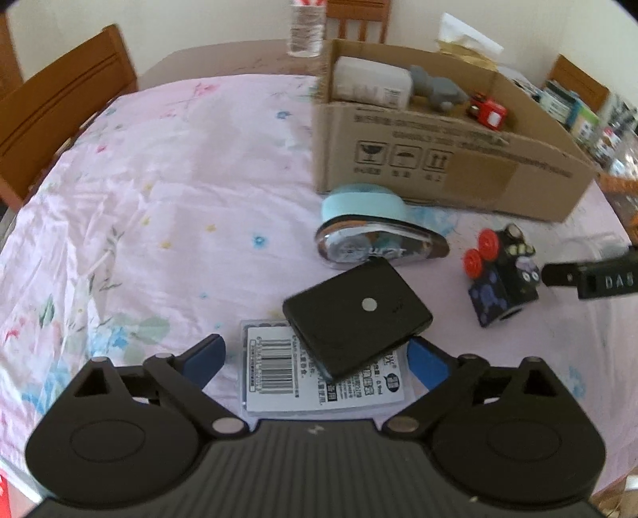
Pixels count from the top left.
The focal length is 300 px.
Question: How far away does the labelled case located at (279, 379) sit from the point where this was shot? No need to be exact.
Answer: 0.14 m.

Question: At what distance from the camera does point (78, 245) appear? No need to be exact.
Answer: 0.18 m.

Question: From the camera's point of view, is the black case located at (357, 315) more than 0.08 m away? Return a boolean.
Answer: True

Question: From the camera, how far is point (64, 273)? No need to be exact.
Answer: 0.17 m.

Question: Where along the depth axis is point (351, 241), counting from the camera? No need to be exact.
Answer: 0.16 m.

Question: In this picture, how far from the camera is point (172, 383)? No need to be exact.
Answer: 0.07 m.

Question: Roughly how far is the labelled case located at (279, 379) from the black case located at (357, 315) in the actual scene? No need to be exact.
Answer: 0.05 m.

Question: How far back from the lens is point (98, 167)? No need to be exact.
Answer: 0.24 m.

